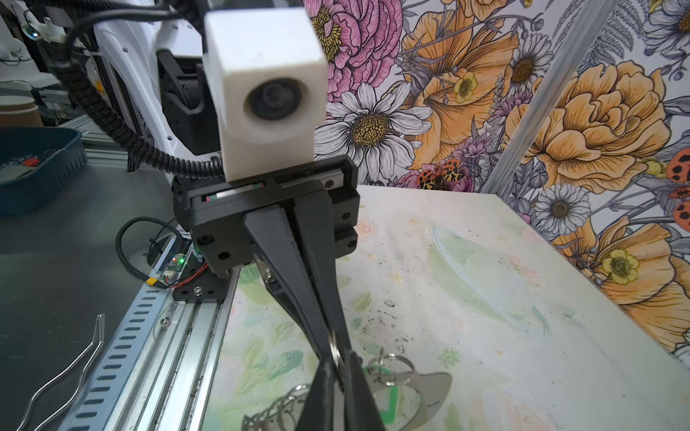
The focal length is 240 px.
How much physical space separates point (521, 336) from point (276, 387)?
0.377 meters

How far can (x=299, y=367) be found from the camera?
30.3 centimetres

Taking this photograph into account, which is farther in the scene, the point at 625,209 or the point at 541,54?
the point at 541,54

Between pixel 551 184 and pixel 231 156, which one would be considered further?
pixel 551 184

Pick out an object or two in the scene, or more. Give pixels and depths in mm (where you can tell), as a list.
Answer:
- grey horseshoe plate [435,388]: 306 mm
- bent wire [62,373]

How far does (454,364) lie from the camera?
33.3 cm

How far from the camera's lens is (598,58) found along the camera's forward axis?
0.544 metres

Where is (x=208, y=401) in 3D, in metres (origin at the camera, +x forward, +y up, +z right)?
(0.268, -0.182, -0.145)

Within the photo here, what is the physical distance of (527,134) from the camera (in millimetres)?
688

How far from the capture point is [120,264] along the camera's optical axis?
38.4 cm

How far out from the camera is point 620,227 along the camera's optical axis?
1.645 feet

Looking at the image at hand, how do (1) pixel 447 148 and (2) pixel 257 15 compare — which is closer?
(2) pixel 257 15

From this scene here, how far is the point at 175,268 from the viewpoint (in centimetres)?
38.5

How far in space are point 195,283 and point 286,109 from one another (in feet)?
1.193

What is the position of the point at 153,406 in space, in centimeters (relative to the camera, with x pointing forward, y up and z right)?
(25.7, -18.0, -19.8)

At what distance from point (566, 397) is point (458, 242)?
0.289 metres

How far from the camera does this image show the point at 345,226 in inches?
6.81

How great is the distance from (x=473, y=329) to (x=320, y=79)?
0.419 meters
